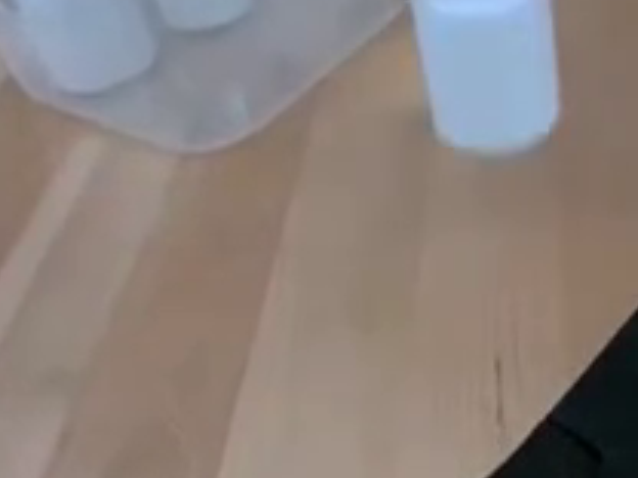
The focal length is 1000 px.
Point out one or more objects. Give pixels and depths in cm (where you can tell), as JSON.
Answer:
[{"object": "transparent basket", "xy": [4, 22]}, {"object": "white pill bottle", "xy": [486, 41], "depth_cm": 27.9}]

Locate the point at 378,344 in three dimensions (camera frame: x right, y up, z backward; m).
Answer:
(0.019, -0.031, -0.298)

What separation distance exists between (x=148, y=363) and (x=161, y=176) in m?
0.093

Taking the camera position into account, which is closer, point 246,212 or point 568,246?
point 568,246

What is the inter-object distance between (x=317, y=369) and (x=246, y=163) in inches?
4.27

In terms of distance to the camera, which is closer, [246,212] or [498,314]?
[498,314]

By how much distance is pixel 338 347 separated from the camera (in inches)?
11.86

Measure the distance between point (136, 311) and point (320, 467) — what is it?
0.302 ft

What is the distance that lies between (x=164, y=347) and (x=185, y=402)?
24mm

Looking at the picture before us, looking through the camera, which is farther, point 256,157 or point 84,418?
point 256,157

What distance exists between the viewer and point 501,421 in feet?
0.878

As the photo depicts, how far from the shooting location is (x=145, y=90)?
0.379 meters

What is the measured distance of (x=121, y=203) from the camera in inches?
14.92

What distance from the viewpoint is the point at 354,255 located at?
0.329 meters

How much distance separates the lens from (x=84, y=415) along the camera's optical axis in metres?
0.307

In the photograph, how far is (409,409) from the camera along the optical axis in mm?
278

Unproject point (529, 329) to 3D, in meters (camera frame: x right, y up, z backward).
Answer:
(0.062, -0.027, -0.289)

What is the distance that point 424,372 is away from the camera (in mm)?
287
